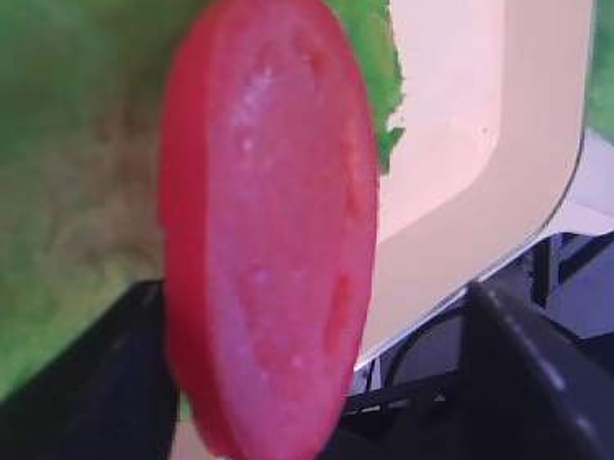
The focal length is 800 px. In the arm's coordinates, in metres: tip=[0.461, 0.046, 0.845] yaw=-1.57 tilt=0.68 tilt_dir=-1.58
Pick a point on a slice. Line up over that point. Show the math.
Slice: pixel (269, 141)
Spot straight below the gripper: (298, 296)
Gap right in the image ~ -0.002 m
Gap up in the image ~ 0.025 m
Image right, in the arm's axes = (cos(yaw), sin(yaw)) = (cos(-1.57), sin(-1.57)) = (0.001, -1.000)
Image up, in the arm's axes = (-sin(yaw), cos(yaw)) = (1.000, 0.001)
Move = gap right * image right + gap up * image up = -0.002 * (0.001, -1.000) + 0.025 * (1.000, 0.001) = (0.025, 0.002) m
Target = tip + move = (0.461, 0.046) + (0.025, 0.002) = (0.486, 0.048) m
Distance to move = sqrt(0.025**2 + 0.002**2) = 0.025 m
Lined up before the move (within 0.02 m)? 0.025 >= 0.02, so no
